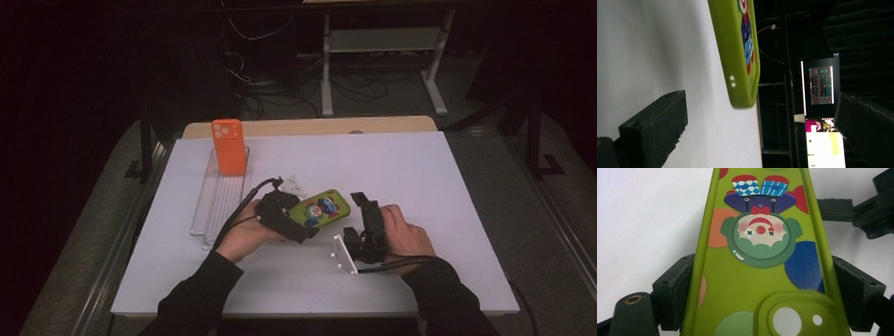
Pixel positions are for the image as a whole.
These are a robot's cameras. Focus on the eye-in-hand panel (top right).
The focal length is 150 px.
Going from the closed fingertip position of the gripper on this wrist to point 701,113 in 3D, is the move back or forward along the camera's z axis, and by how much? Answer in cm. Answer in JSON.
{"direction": "forward", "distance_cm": 6.9}

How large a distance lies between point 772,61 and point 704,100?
1507mm

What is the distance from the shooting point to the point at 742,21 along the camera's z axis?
0.274ft

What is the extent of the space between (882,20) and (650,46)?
2164 mm

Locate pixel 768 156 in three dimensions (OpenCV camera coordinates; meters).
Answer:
(0.297, 0.917, 1.918)

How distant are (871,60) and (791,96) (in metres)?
1.17

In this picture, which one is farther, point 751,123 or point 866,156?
point 751,123

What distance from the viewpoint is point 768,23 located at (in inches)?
63.36

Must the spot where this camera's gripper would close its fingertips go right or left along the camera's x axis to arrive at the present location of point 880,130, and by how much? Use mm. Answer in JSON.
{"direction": "right", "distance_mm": 49}

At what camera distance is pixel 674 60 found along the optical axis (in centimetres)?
14.7

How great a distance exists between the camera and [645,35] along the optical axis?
4.70 inches

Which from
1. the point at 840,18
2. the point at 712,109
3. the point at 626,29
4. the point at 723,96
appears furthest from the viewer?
the point at 840,18

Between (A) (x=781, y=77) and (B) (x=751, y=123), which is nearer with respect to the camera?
(B) (x=751, y=123)

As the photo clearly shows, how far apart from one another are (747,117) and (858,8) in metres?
1.94

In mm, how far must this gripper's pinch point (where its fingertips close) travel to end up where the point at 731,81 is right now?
31

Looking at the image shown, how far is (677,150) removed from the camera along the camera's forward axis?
0.465ft

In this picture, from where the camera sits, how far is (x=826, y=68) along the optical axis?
1.45 metres

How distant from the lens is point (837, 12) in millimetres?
1650

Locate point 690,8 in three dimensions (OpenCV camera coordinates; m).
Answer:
(-0.064, -0.088, 0.177)

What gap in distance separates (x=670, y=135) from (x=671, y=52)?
0.10 m

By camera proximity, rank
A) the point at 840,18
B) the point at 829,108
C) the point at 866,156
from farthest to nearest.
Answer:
the point at 840,18, the point at 829,108, the point at 866,156

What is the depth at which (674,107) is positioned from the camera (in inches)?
2.90

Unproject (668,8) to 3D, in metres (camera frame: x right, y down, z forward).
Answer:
(-0.073, -0.071, 0.143)

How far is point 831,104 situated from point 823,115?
0.439 feet

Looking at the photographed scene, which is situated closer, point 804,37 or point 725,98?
point 725,98

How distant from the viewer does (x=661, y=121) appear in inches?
2.45

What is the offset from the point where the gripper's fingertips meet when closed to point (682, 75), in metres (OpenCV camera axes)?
(-0.074, -0.015, 0.043)
